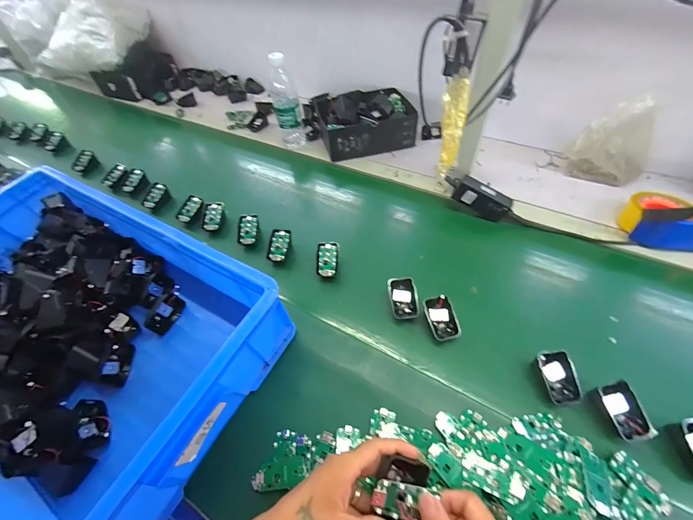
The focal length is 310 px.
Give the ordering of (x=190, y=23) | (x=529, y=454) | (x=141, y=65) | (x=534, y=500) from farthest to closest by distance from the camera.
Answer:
(x=190, y=23), (x=141, y=65), (x=529, y=454), (x=534, y=500)

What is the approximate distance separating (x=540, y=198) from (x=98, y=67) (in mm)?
1498

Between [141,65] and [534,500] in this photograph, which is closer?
[534,500]

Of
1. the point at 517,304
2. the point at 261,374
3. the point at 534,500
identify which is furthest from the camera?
the point at 517,304

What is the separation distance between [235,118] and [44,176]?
1.741 feet

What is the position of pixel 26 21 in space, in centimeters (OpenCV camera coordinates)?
(-138.9, -103.4, 133.7)

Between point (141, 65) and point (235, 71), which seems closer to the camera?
point (141, 65)

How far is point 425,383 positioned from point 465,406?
0.061 metres

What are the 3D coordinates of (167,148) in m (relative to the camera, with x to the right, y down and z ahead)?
(-0.897, -0.561, 1.549)

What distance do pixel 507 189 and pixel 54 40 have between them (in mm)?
1645

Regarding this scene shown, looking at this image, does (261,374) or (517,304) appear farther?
(517,304)

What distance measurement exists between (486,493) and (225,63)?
1.688 meters

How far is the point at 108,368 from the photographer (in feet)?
1.600

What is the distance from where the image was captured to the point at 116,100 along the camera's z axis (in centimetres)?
122.2

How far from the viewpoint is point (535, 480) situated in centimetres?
36.3

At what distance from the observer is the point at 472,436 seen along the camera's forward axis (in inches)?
15.93

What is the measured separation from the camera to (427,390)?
452mm

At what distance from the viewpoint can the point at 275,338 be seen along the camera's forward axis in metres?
0.477

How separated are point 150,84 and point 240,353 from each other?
49.38 inches

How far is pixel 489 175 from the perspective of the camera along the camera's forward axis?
74.7 cm

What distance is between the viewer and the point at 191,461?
40.6 centimetres

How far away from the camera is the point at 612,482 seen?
373 mm

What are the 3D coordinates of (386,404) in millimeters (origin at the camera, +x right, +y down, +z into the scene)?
(57, 210, 447)
